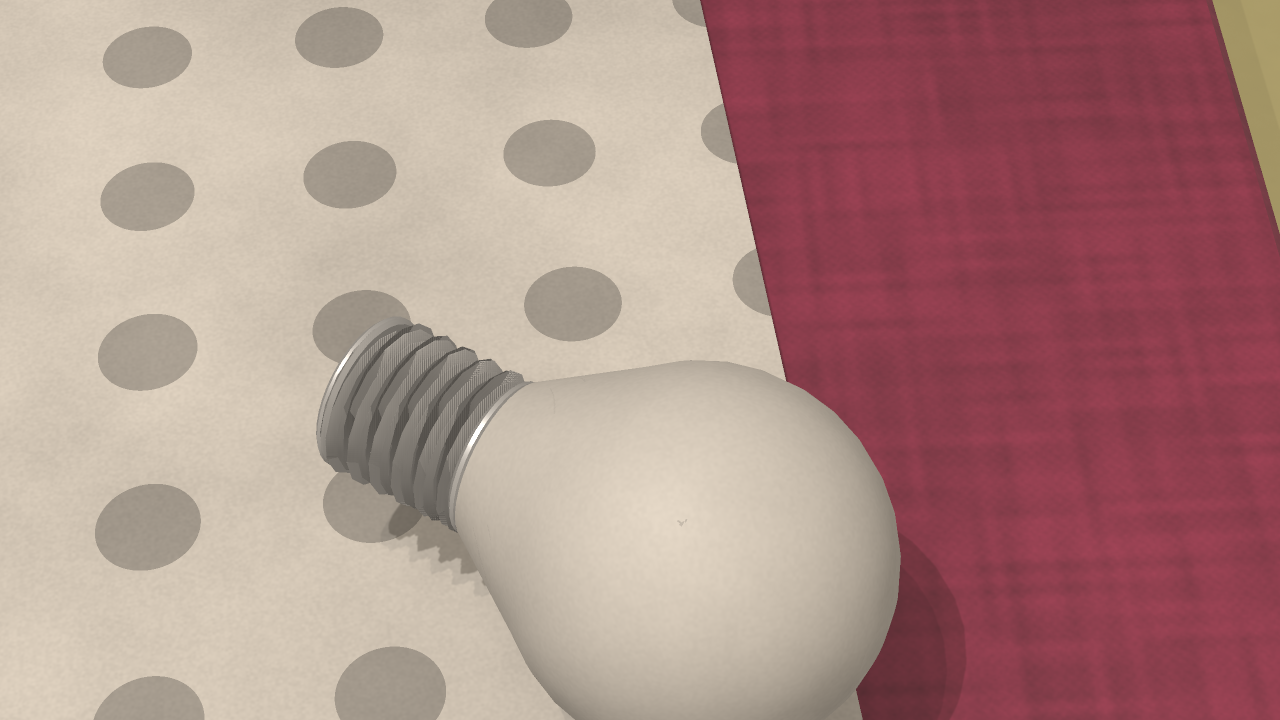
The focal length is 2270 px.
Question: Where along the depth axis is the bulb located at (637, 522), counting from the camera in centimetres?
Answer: Around 29.8 cm

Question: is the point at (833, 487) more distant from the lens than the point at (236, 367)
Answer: No

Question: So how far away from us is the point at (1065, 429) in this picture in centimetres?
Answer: Around 37.7 cm

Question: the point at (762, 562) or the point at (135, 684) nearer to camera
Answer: The point at (762, 562)

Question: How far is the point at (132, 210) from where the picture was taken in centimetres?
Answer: Around 40.8 cm

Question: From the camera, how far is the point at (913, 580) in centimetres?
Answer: Around 35.8 cm

